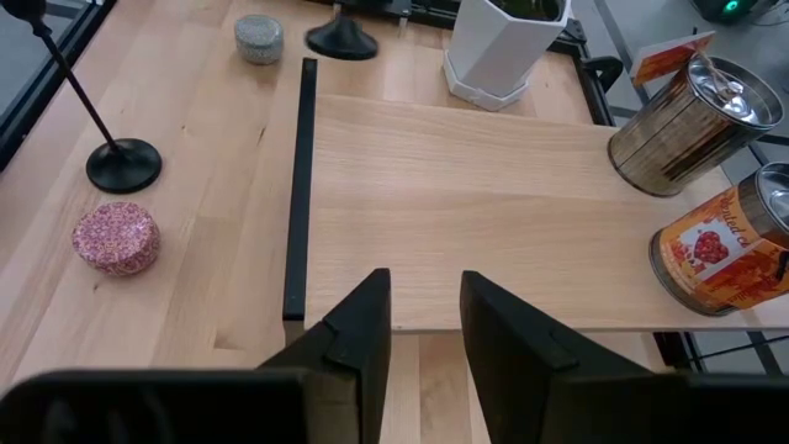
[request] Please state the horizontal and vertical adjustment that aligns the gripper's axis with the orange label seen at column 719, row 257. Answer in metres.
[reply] Right 0.201 m / down 0.056 m.
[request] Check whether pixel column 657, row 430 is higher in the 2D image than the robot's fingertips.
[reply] No.
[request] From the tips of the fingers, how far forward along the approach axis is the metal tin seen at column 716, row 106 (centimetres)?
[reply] Approximately 20.4 cm.
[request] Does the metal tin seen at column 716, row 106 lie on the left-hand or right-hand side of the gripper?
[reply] Right.
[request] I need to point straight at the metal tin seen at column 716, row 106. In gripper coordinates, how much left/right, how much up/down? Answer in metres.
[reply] Right 0.225 m / up 0.033 m.
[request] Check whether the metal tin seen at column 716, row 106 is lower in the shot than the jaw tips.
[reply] No.
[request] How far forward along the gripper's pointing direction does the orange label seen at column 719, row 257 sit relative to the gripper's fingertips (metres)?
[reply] Approximately 0.137 m.
